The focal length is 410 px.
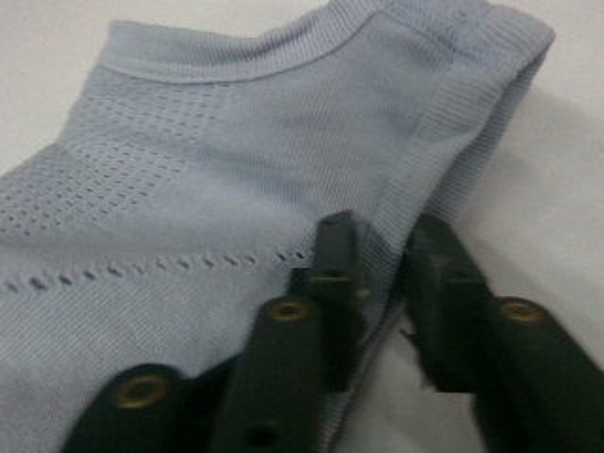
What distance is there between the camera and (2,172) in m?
0.138

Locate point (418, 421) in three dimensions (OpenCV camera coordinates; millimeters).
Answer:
(30, 50, 102)

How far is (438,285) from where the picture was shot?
0.237 ft

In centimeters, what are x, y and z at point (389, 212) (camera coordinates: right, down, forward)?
(2.1, -0.3, 9.6)

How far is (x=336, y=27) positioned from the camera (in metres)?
0.125

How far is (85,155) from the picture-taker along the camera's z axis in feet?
0.437

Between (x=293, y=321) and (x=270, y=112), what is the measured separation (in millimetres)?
71

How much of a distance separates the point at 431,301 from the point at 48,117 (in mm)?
146

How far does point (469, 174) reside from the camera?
100 millimetres

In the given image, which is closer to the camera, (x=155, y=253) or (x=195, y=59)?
(x=155, y=253)

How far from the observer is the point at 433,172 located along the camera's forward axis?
0.094m

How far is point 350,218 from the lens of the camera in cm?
9.8

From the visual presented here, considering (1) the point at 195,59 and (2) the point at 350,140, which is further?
(1) the point at 195,59

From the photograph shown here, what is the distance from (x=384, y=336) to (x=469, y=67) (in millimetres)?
69

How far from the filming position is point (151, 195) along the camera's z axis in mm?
123

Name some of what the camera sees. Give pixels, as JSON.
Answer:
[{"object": "thin mesh panel", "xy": [117, 178]}]

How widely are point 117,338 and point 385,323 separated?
63mm
